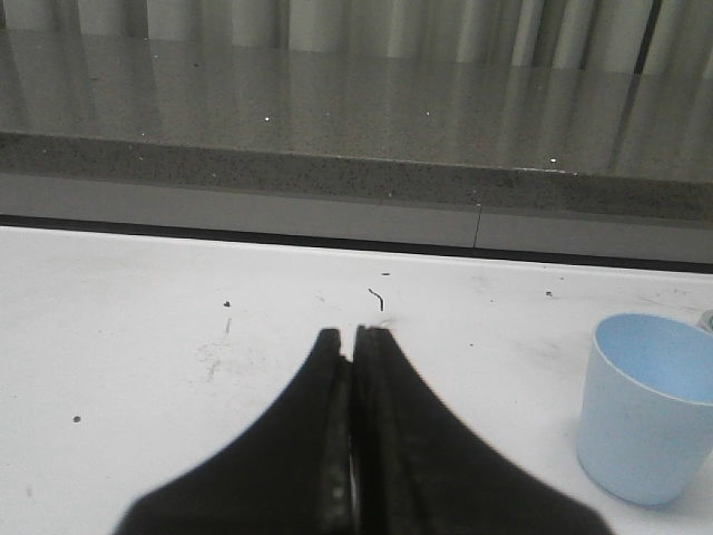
In terms of distance to the camera, between the spot at x=557, y=47 and the spot at x=173, y=400 the larger belongs to the spot at x=557, y=47.
The straight-line distance between the spot at x=124, y=361 and the spot at x=173, y=400 is six centimetres.
The depth of the spot at x=61, y=138 is fifty-one centimetres.
